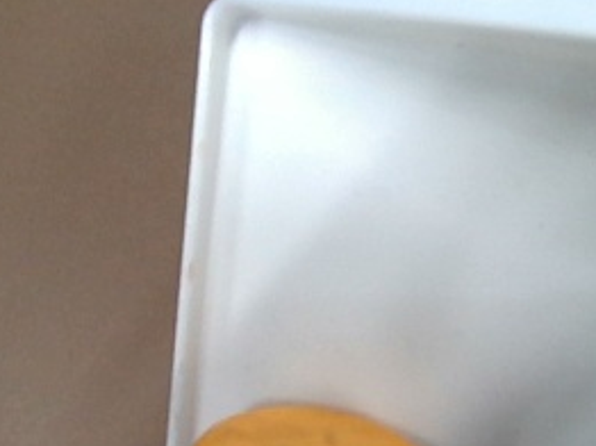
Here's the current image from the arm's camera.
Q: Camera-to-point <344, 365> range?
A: about 5.8 in
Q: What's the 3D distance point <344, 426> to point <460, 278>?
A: about 1.2 in
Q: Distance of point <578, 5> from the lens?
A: about 3.9 in
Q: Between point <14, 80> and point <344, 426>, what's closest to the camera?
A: point <344, 426>
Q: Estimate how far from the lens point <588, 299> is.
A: about 5.4 in
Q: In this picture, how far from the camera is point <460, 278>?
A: about 5.6 in
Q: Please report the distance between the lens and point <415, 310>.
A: about 5.7 in
